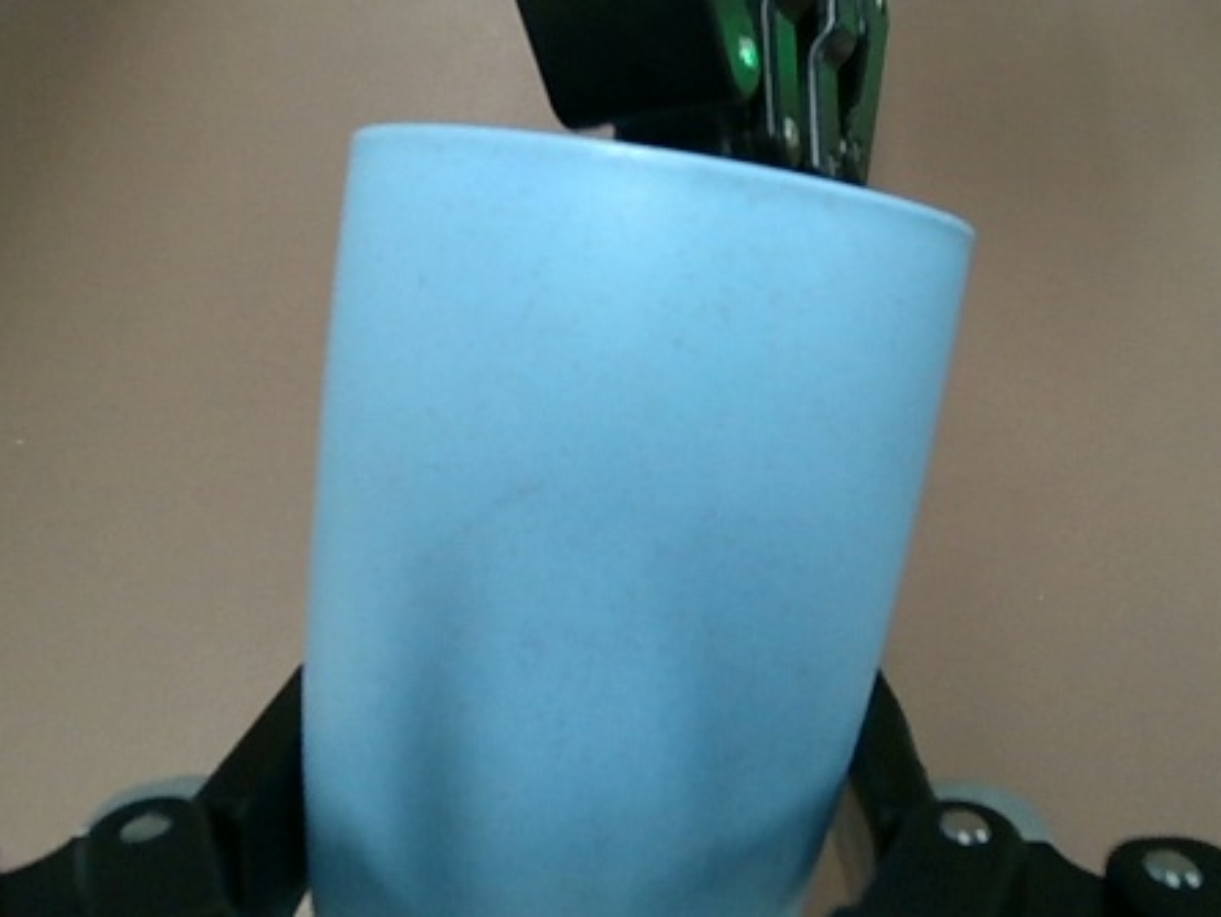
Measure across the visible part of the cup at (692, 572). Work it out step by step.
True span ≈ 6.8 cm
Opposite edges: (316, 526), (895, 598)
Span in pixels = √((895 - 316)² + (598 - 526)²) = 583 px
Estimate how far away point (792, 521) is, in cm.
11.1
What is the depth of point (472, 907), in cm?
11.4
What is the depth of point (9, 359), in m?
0.50
